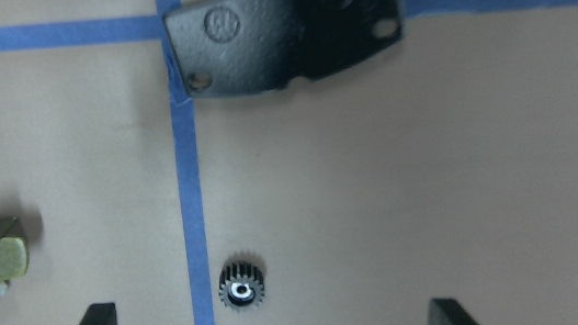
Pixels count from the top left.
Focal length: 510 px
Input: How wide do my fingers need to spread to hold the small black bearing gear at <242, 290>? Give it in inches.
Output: Just about 0.9 inches.
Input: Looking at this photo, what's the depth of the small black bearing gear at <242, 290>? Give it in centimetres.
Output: Approximately 25.6 centimetres.
